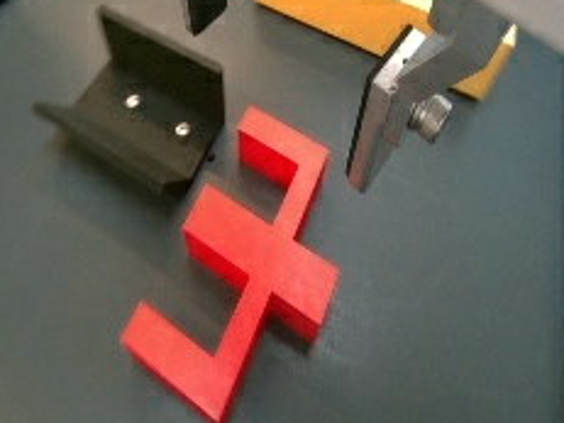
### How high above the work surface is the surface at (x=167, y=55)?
It's 4.2cm up.

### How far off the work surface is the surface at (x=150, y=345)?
It's 3.0cm up.

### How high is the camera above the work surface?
The camera is at 25.6cm.

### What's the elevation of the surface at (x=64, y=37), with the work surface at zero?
Its height is 0.0cm.

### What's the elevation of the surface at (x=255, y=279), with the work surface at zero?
Its height is 3.0cm.

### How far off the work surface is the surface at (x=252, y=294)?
Its height is 3.0cm.

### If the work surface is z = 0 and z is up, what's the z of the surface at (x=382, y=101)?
It's 17.2cm up.

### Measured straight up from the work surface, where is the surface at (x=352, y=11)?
Its height is 3.1cm.

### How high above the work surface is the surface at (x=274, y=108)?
Its height is 0.0cm.

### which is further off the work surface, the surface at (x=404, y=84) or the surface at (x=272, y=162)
The surface at (x=404, y=84) is higher.

